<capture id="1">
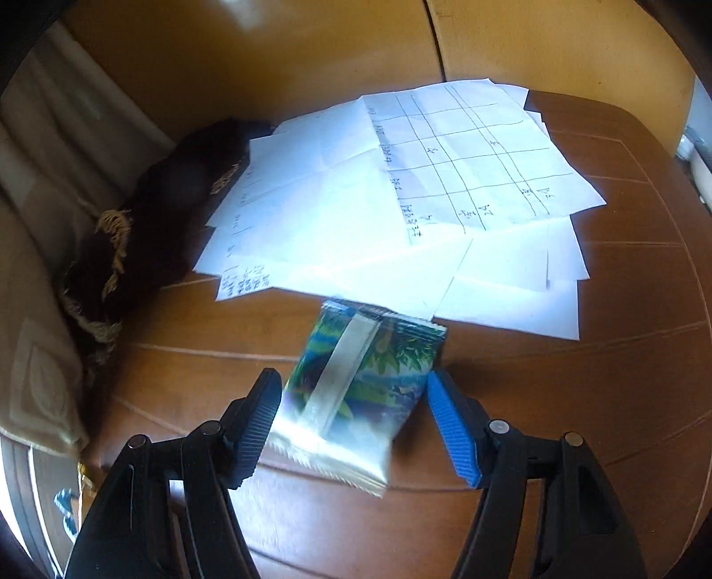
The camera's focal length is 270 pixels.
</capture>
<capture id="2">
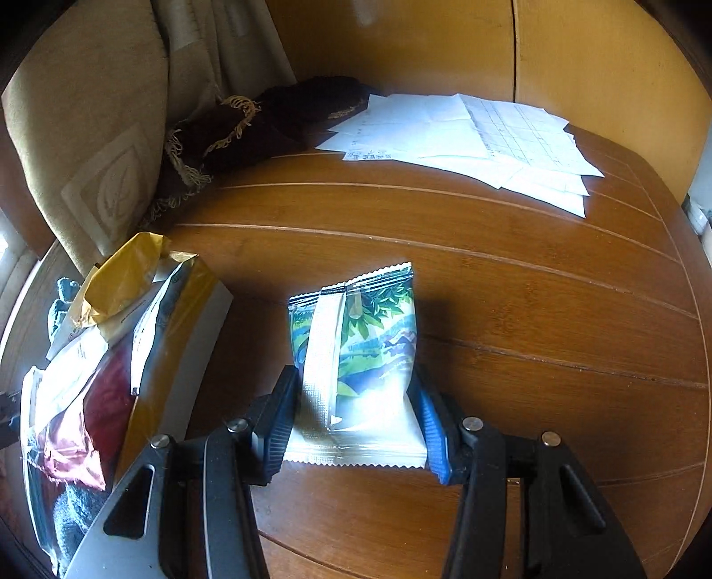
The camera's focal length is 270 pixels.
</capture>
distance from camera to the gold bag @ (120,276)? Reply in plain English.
The gold bag @ (120,276) sits 4.8in from the camera.
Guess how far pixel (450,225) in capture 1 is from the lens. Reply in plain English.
From the lens, pixel (450,225) in capture 1 is about 6.1in away.
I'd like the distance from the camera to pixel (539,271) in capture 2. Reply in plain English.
Pixel (539,271) in capture 2 appears at a camera distance of 5.8in.
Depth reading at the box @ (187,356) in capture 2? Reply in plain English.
Measured from the camera, the box @ (187,356) in capture 2 is 5.1in away.
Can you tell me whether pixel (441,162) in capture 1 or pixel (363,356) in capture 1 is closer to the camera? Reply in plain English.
Between pixel (441,162) in capture 1 and pixel (363,356) in capture 1, the one more in the foreground is pixel (363,356) in capture 1.
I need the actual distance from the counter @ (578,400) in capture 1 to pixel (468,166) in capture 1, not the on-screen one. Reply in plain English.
The counter @ (578,400) in capture 1 and pixel (468,166) in capture 1 sit about 6.6in from each other.
